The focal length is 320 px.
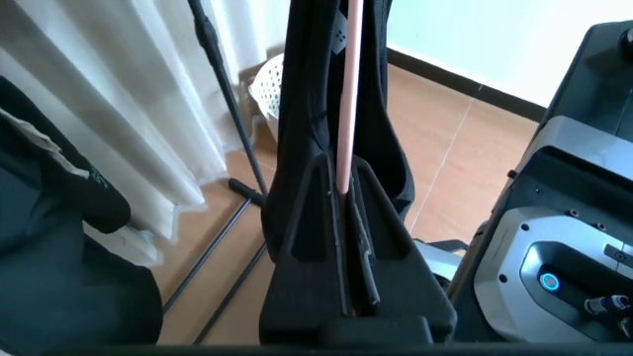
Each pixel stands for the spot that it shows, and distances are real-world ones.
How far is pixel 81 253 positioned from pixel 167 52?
1.977 feet

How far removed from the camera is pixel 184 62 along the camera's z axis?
3.082 ft

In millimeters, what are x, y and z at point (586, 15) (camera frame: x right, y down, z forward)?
(892, -535, 1043)

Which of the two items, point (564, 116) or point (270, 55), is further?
point (270, 55)

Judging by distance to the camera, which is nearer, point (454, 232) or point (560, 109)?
point (560, 109)

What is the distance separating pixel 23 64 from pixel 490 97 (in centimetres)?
159.4

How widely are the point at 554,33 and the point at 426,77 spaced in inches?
20.96

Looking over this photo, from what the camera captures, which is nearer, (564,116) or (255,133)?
(564,116)

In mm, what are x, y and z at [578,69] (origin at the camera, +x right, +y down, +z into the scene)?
(340, -140, 409)

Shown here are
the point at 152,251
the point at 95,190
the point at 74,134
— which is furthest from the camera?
the point at 152,251

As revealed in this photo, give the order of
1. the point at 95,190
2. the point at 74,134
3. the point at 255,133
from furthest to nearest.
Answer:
the point at 255,133 > the point at 74,134 > the point at 95,190

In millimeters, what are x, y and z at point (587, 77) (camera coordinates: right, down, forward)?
(343, -127, 399)

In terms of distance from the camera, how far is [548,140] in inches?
14.02

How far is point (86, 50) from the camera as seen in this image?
2.052 ft

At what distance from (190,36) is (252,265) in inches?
30.06

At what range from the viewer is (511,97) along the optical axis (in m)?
1.40

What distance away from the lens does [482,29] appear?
1266 millimetres

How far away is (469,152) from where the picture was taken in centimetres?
136.1

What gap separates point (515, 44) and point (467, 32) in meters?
0.19

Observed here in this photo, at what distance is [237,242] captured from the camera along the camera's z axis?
47.32 inches

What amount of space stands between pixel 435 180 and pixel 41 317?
4.147ft

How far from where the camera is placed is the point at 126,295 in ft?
1.36

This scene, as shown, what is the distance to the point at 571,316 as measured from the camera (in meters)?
0.29
